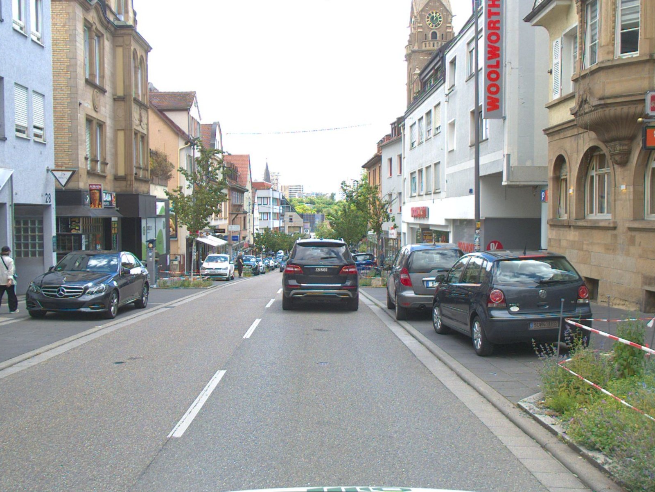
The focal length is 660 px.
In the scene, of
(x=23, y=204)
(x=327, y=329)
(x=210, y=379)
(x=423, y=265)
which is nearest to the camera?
(x=210, y=379)

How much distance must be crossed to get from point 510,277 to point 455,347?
1553 mm

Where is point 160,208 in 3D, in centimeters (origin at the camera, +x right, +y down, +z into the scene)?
(-949, -206, 3758)

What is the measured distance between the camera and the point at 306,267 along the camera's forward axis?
15.6 metres

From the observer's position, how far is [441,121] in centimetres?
3281

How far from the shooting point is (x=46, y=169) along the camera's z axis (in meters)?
21.7

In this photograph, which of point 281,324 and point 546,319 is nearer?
point 546,319

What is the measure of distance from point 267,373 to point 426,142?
3012 cm

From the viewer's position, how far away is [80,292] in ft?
46.9

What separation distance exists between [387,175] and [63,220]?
113 feet

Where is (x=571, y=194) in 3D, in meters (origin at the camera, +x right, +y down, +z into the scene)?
(6.51, -1.30, 17.68)

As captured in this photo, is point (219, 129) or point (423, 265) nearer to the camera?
point (423, 265)

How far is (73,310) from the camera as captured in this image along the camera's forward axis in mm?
14185

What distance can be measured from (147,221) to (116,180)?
4.93 meters

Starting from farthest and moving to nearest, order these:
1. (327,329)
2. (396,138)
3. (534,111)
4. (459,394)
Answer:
(396,138) > (534,111) > (327,329) > (459,394)

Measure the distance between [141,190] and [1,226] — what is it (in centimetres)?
916

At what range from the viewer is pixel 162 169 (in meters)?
39.0

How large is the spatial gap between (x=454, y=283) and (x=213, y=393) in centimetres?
551

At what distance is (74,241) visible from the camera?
29.0 m

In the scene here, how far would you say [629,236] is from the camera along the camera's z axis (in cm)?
1461

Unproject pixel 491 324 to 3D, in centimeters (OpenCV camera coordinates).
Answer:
(229, 105, 927)

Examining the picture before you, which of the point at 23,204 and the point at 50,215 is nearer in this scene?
the point at 23,204

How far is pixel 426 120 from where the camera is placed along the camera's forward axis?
122 feet
